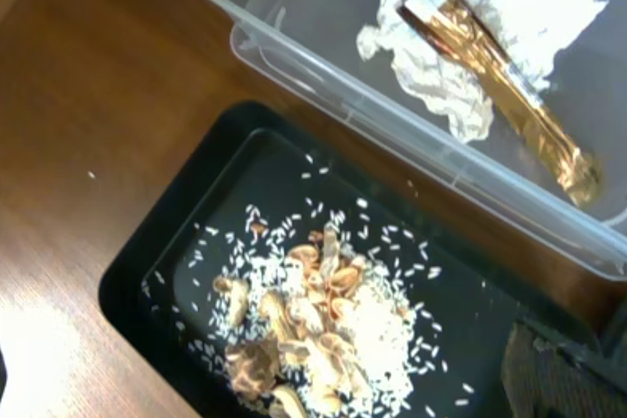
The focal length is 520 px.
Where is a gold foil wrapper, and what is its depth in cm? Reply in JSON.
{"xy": [453, 29], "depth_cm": 32.4}
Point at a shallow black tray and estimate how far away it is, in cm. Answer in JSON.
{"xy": [248, 163], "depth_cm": 39.8}
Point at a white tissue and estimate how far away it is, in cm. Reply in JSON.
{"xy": [532, 8], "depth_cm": 32.1}
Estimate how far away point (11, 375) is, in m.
0.426
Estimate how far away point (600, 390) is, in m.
0.070
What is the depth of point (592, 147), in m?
0.325
